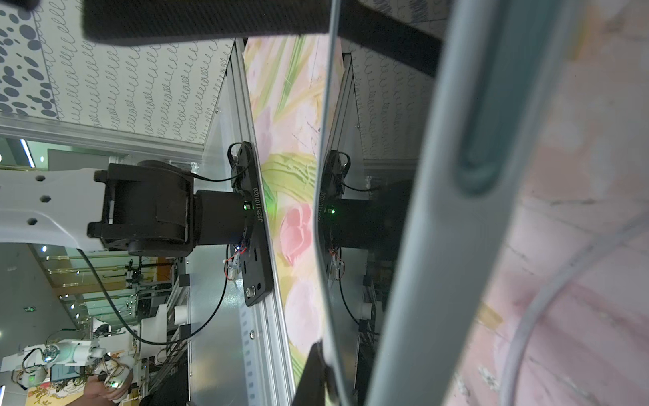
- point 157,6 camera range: 7.5 cm
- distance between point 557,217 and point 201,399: 67.4 cm
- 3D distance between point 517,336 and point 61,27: 61.9 cm
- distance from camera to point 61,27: 40.1 cm
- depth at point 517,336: 10.4 cm
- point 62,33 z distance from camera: 40.7 cm
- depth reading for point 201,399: 55.1 cm
